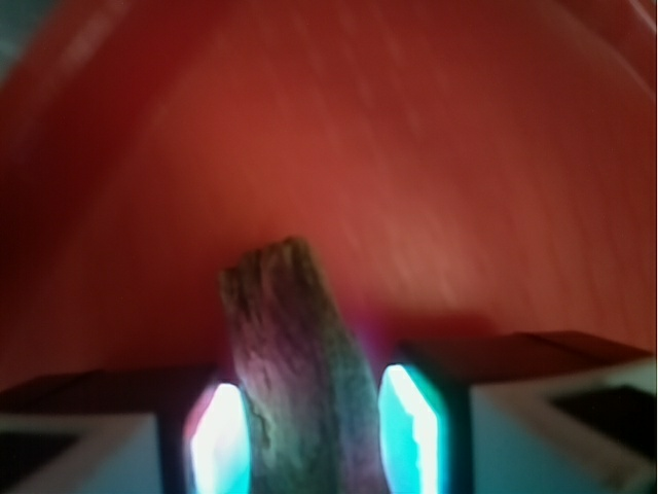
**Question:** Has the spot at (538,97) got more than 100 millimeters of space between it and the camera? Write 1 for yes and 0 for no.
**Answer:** 0

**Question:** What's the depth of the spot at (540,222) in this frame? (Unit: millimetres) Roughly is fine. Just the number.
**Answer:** 76

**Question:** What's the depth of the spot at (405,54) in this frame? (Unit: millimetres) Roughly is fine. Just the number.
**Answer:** 71

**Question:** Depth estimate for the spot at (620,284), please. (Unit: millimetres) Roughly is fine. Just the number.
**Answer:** 78

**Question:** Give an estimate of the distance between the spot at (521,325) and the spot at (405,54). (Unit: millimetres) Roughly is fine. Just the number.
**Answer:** 66

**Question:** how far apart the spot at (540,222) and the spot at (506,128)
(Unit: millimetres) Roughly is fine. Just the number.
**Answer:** 23

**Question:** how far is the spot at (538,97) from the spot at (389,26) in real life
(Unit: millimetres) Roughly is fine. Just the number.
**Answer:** 38

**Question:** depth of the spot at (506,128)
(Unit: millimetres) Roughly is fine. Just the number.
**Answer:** 74

